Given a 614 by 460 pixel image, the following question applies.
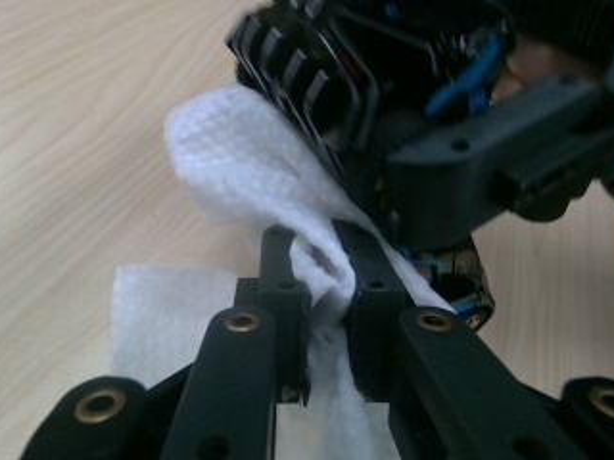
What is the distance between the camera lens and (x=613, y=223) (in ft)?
1.103

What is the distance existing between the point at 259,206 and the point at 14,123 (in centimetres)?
20.3

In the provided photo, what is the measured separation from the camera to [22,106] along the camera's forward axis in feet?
0.761

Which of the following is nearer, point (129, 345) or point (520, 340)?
point (129, 345)

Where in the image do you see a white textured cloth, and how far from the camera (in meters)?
(252,152), 0.111 meters

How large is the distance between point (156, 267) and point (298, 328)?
135 millimetres

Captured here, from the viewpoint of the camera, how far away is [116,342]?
6.61 inches

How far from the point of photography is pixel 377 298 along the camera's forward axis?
76 millimetres

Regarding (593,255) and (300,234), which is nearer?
(300,234)

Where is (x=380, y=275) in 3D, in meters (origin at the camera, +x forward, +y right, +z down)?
(0.081, 0.014, 0.009)

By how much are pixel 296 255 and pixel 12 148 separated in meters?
0.204

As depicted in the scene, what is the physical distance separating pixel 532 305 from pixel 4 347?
270 mm

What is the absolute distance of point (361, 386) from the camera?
0.080m

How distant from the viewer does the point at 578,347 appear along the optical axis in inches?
9.63

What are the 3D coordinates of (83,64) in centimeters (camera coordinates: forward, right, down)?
(27.1, -15.2, -11.3)

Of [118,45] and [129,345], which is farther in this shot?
[118,45]

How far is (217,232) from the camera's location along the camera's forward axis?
219mm

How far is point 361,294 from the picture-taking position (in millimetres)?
76
